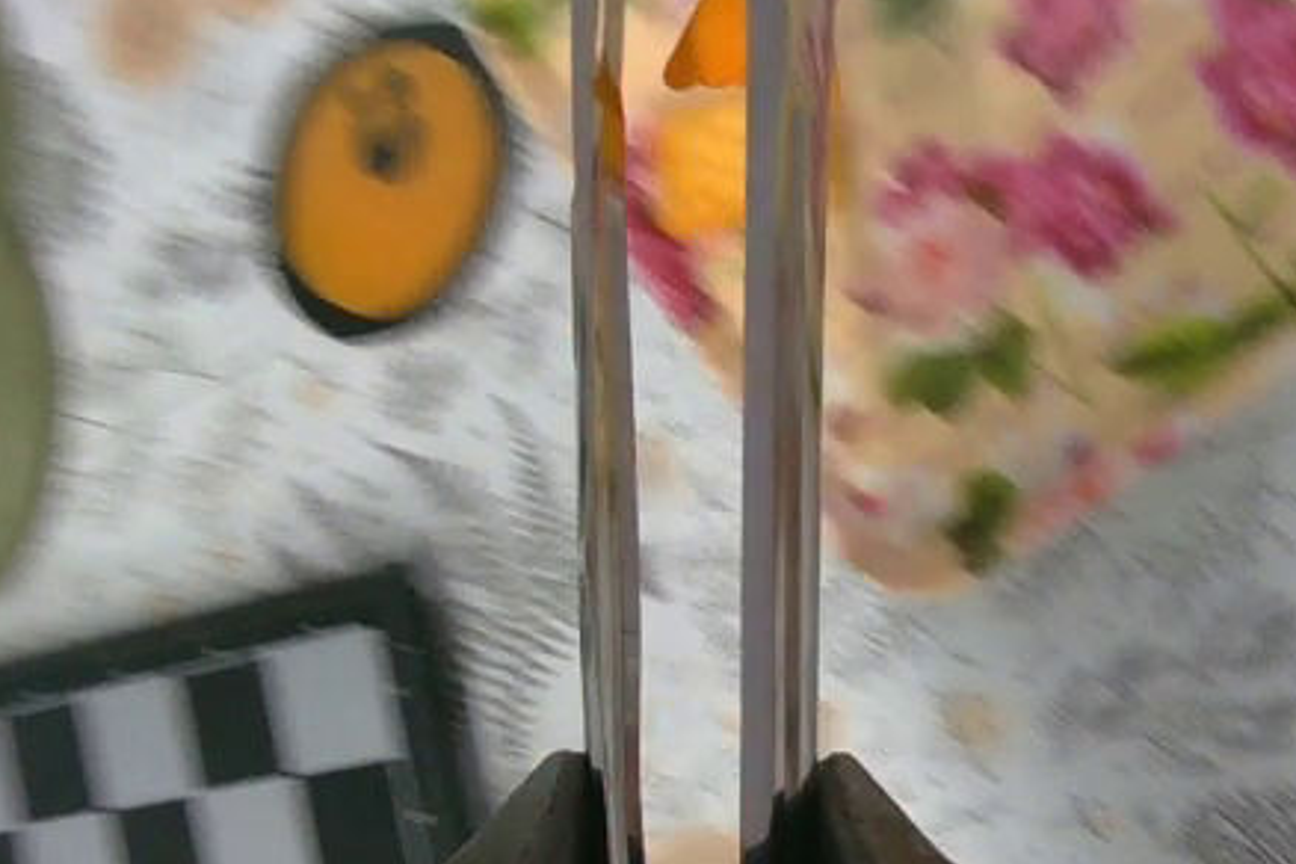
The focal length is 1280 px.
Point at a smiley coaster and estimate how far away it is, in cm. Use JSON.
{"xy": [389, 179], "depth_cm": 35.5}
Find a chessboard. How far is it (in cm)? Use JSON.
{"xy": [75, 829], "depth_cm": 38.6}
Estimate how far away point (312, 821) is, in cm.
35.6
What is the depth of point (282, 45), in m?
0.367
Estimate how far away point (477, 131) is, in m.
0.345
